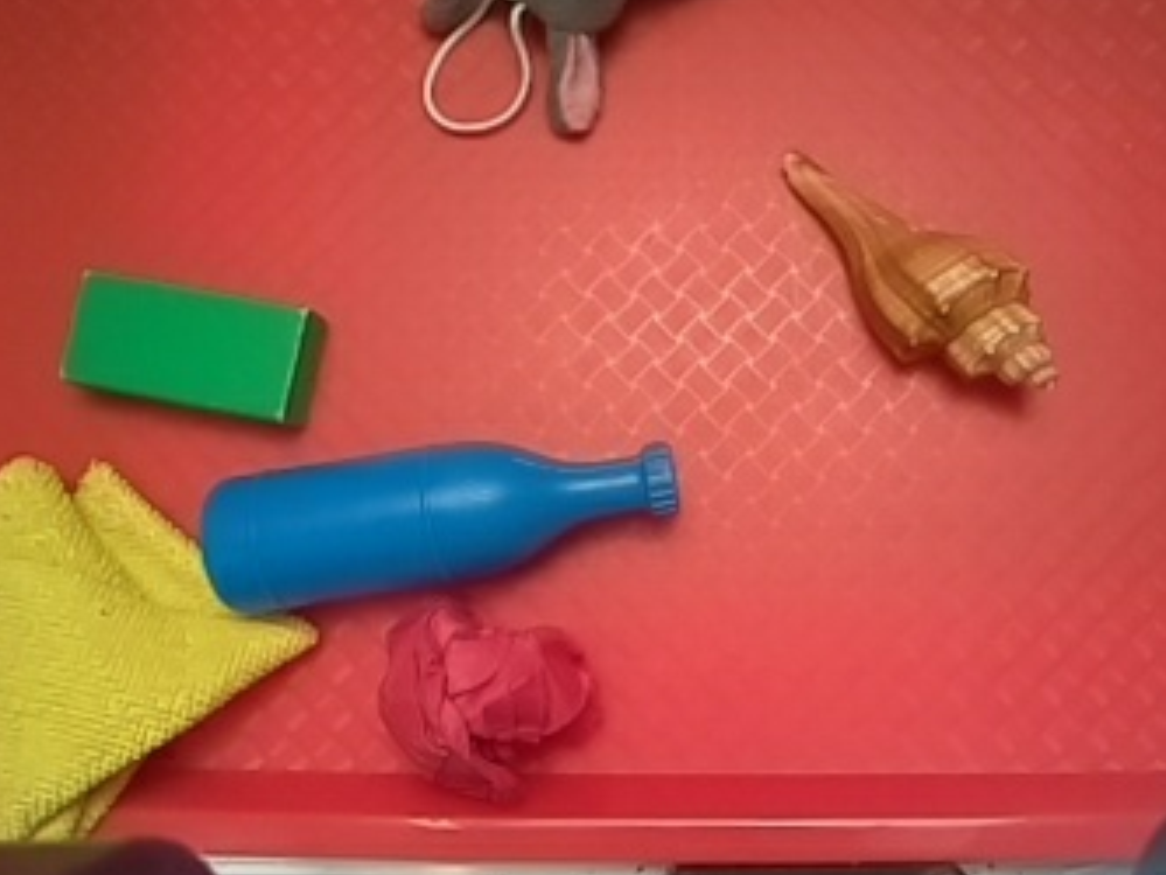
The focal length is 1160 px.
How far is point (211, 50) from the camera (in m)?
0.329
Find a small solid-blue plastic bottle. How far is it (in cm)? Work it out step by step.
Pixel: (421, 519)
Endpoints: (206, 554), (679, 475)
Apparent size = √((679 − 206)² + (554 − 475)²) = 480 px
Physical size ≈ 12.3 cm
Depth = focal length × physical size / apparent size = 1160 × 12.3 / 480 = 29.7 cm
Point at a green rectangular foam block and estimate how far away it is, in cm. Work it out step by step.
Pixel: (194, 351)
Endpoints: (73, 328), (314, 371)
Apparent size = √((314 − 73)² + (371 − 328)²) = 245 px
Physical size ≈ 7.0 cm
Depth = focal length × physical size / apparent size = 1160 × 7.0 / 245 = 33.1 cm
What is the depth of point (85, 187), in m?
0.328
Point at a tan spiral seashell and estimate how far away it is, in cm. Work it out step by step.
Pixel: (926, 285)
Endpoints: (881, 344), (937, 231)
Apparent size = √((937 − 881)² + (344 − 231)²) = 126 px
Physical size ≈ 3.3 cm
Depth = focal length × physical size / apparent size = 1160 × 3.3 / 126 = 30.4 cm
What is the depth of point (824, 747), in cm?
30.9
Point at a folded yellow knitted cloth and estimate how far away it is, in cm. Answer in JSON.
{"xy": [78, 638], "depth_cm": 29.6}
